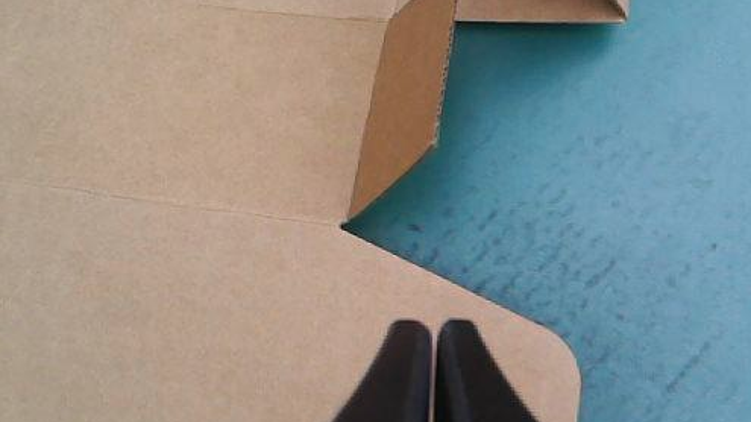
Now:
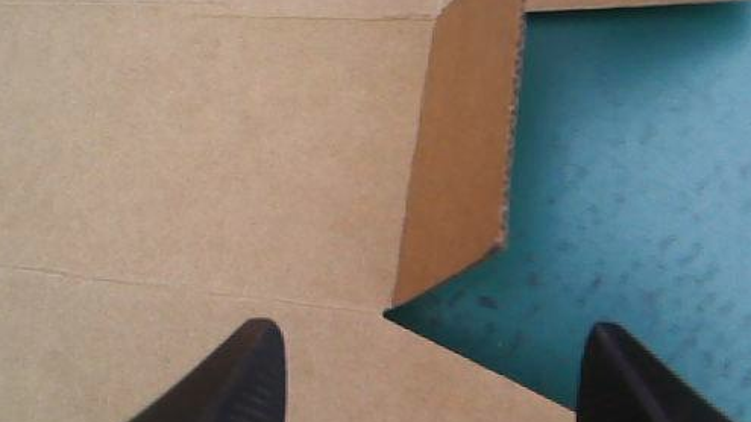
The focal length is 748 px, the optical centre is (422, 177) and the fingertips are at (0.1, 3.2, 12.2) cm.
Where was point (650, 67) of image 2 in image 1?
[539, 67]
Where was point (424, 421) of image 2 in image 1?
[365, 301]
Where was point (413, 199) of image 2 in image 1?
[366, 145]
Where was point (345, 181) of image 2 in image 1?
[314, 133]
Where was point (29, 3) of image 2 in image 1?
out of view
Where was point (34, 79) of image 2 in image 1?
[62, 45]
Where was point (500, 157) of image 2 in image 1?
[435, 95]
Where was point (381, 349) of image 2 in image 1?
[337, 250]
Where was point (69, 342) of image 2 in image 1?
[88, 244]
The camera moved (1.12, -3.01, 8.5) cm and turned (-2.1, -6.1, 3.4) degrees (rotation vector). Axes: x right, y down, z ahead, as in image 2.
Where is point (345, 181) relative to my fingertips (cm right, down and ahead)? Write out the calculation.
Match in image 1: (314, 133)
Lens distortion: small
Without the rotation = (314, 133) rotated by (2.1, 6.1, -3.4) degrees = (391, 110)
Shift in y = 110 - 181 = -71 px
Pixels from centre = 110 - 177 = -67 px
Depth = (focal length * move down - pixels from centre * move ahead) / shift = (748 * (-3.01) - (-67) * 8.5) / (-71) = (-2251.48 - (-569.5)) / (-71) = -1681.98 / (-71) = 23.7 cm
Right of the camera = (x - centre x) * depth / focal length = (345 - 422) * 23.7 / 748 = -2.4 cm
Down from the camera = (y - centre y) * depth / focal length = (181 - 177) * 23.7 / 748 = 0.1 cm
Offset = (right, down, depth) - fingertips = (-2.4, 0.1, 23.7) - (0.1, 3.2, 12.2) = (-2.5, -3.1, 11.5) cm
Is that point where the fingertips would close? no
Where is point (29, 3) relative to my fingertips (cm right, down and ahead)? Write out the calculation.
Match in image 1: out of view, so can't triangulate
Depth ~ 28.5 cm
Right of the camera ~ -14.8 cm
Down from the camera ~ -6.5 cm
Offset = (right, down, depth) - fingertips = (-14.8, -6.5, 28.5) - (0.1, 3.2, 12.2) = (-14.9, -9.7, 16.3) cm
Is that point where the fingertips would close? no
